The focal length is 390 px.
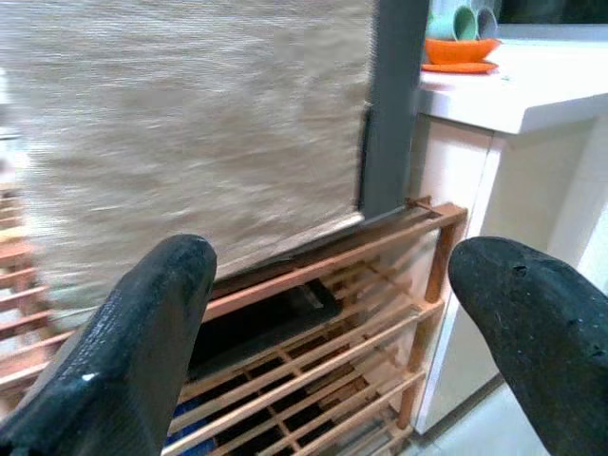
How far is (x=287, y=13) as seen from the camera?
0.300 metres

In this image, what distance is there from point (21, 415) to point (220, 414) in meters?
0.489

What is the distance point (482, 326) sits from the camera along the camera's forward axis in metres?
0.089

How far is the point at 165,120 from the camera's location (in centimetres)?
27.7

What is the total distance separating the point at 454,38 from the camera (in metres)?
0.799

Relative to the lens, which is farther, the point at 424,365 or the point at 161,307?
the point at 424,365

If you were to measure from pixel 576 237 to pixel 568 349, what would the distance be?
97.4 centimetres

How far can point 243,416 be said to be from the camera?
46.6 centimetres

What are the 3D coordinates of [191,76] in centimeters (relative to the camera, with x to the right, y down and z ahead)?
(-8.1, -10.7, 27.5)

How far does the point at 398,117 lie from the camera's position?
1.421 ft

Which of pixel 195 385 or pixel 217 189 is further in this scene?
pixel 195 385

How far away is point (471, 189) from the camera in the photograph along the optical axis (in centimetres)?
57.4

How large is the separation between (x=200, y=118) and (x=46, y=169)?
0.361 ft

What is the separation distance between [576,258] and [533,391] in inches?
40.77

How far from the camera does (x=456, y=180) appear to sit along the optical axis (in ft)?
1.932

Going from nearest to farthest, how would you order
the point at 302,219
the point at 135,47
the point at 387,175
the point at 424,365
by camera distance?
the point at 135,47
the point at 302,219
the point at 387,175
the point at 424,365

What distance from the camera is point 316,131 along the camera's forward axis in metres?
0.362

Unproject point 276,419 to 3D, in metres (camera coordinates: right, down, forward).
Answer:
(-0.044, 0.319, 0.624)

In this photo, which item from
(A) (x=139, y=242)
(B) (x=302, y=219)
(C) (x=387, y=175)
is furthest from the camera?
(C) (x=387, y=175)

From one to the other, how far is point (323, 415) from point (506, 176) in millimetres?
487

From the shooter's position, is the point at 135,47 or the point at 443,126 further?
the point at 443,126

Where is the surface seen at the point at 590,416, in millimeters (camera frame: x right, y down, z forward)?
(46, 31, 61)

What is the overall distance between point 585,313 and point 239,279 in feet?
1.135
